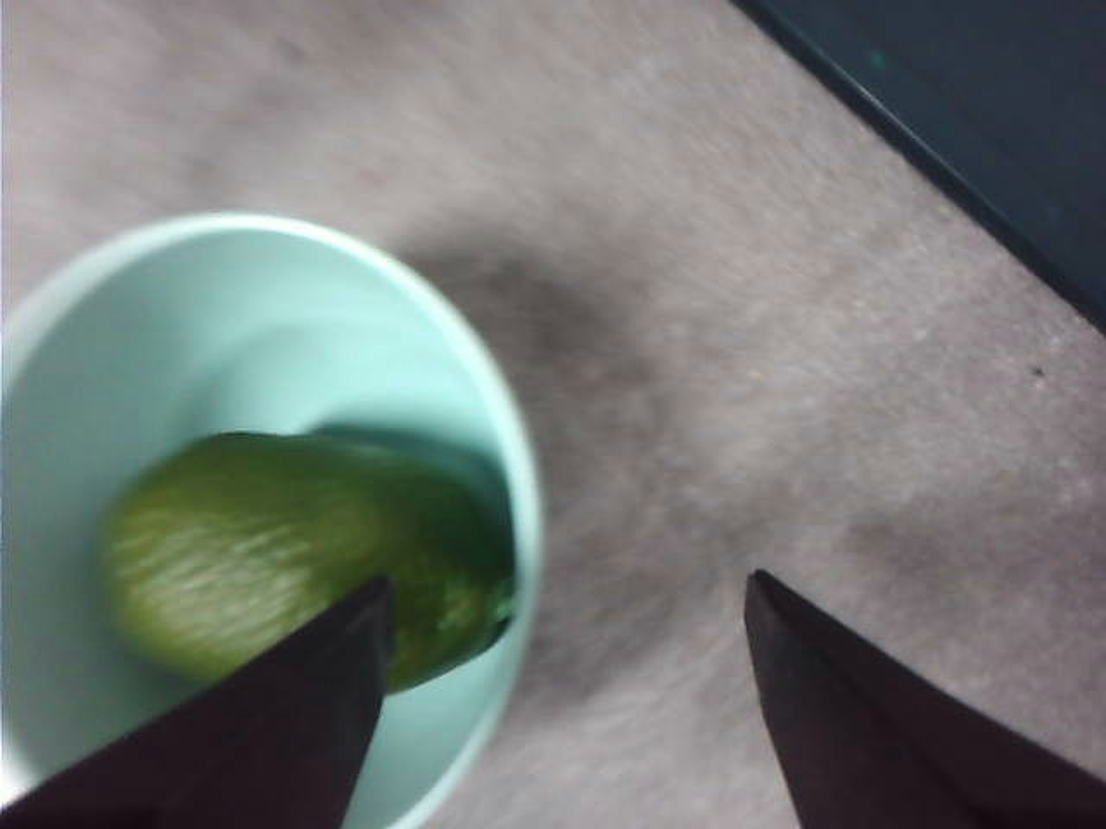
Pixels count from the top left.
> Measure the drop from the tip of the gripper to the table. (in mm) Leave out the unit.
59
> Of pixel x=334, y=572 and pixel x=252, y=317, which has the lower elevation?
pixel x=252, y=317
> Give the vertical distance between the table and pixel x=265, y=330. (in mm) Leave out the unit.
25
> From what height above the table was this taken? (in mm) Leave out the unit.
181
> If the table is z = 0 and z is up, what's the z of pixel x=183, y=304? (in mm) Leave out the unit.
41
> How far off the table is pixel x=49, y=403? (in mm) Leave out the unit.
49
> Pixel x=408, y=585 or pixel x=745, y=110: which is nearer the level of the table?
pixel x=745, y=110
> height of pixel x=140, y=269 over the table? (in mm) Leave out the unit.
54
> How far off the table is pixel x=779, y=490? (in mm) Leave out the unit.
0
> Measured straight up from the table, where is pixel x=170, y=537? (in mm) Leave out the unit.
52
